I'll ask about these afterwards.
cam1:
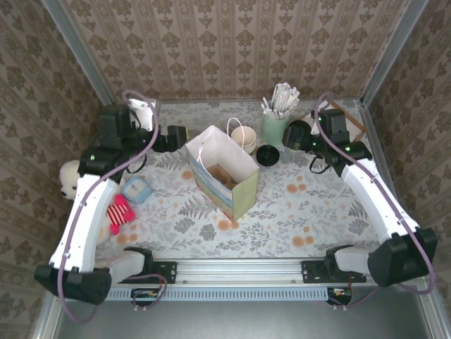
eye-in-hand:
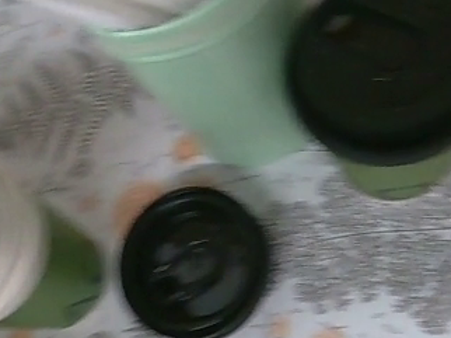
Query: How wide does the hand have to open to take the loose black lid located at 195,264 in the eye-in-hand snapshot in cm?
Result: 8.9 centimeters.
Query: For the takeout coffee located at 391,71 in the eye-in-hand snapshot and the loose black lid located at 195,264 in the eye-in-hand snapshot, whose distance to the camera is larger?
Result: The loose black lid.
